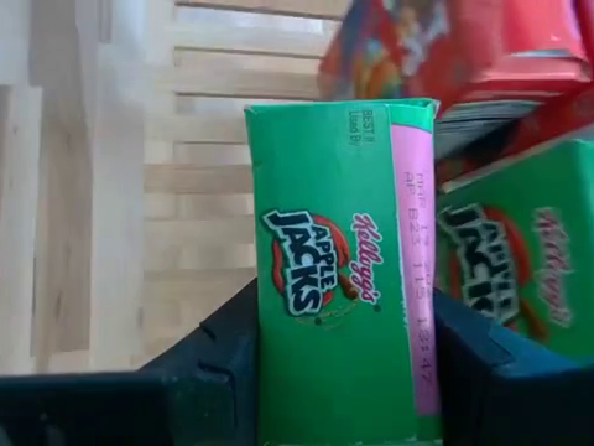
The z-distance from the camera to the green cereal box seen at [343, 285] is 7.6 cm.
Pixel [37, 351] lies at roughly 32.3 cm from the camera.
distance from the green cereal box seen at [343, 285] to pixel [120, 45] is roughly 39.6 cm
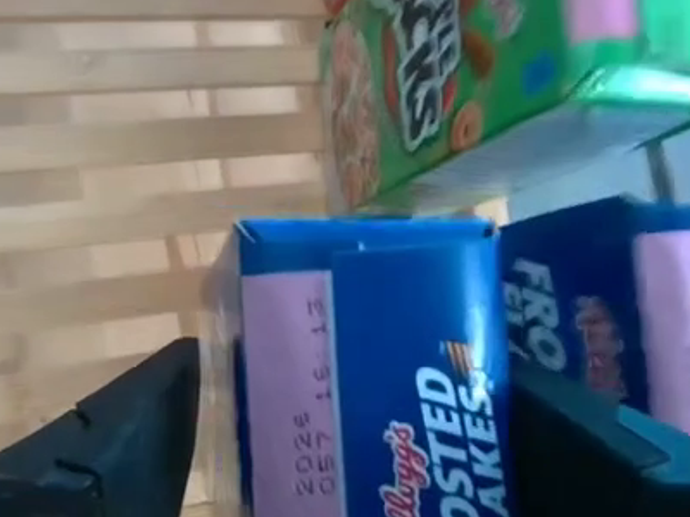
The z-distance from the camera to pixel [366, 11] is 17.7 cm.
The end blue box seen at [370, 419] lies at roughly 7.9 cm from the camera.
distance from the end blue box seen at [370, 419] to pixel [94, 197] is roughly 14.6 cm
